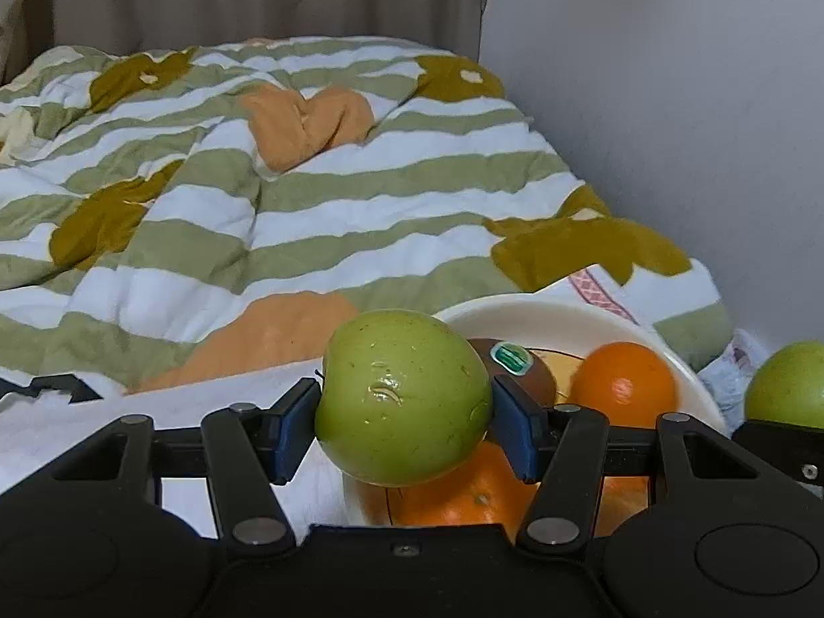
The green fruit at pixel column 401, row 414 is at a depth of 12.5 centimeters.
The width across the green fruit at pixel column 401, row 414 works out to 4.7 centimeters.
